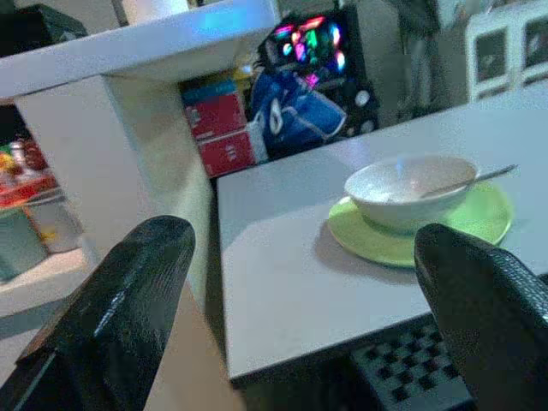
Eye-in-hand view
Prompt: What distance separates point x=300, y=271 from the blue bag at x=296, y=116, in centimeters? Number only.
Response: 64.6

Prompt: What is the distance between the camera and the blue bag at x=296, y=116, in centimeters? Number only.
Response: 96.6

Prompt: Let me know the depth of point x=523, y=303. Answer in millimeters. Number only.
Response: 62

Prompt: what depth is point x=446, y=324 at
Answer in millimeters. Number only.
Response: 86

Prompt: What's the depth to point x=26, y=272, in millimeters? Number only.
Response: 429

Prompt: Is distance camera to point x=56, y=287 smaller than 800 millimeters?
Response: yep

